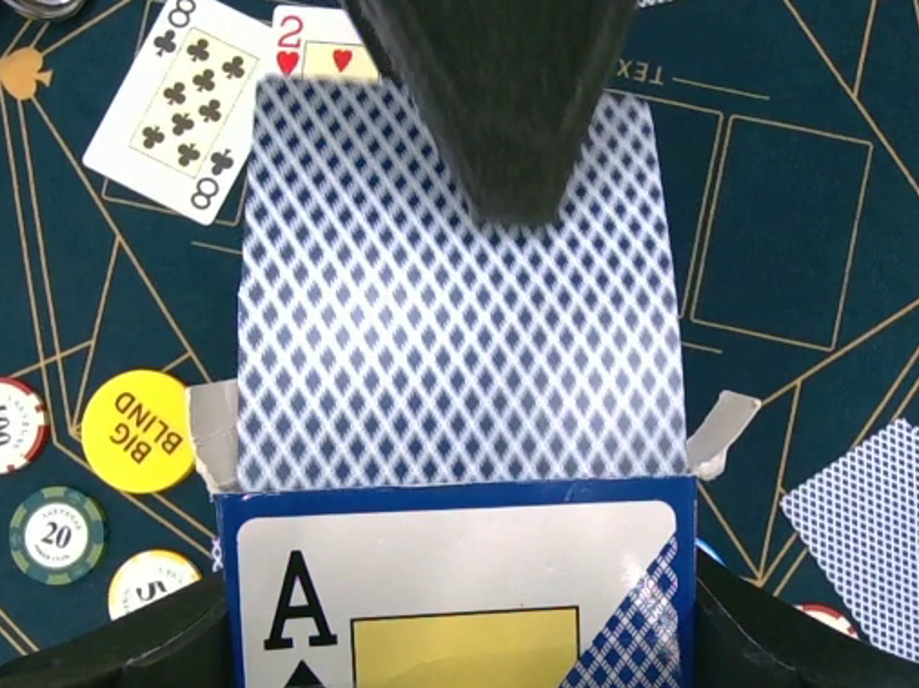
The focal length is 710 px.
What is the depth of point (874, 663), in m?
0.075
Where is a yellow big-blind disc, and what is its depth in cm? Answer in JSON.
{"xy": [135, 431], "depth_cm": 28.9}
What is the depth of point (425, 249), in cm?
10.1
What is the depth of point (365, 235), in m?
0.101
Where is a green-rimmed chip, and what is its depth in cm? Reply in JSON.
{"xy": [59, 525], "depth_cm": 29.0}
